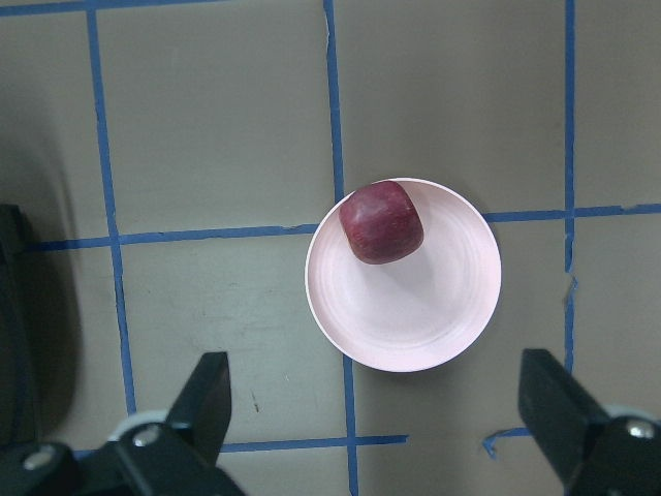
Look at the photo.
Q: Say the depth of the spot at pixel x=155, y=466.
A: about 8.8 centimetres
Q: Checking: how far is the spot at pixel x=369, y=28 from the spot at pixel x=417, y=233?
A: about 21.6 centimetres
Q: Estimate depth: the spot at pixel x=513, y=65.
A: about 49.0 centimetres
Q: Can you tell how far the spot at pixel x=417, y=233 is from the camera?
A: about 43.7 centimetres
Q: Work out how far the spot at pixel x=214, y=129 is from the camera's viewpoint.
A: about 49.6 centimetres
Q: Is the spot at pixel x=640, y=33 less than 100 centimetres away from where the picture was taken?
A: yes
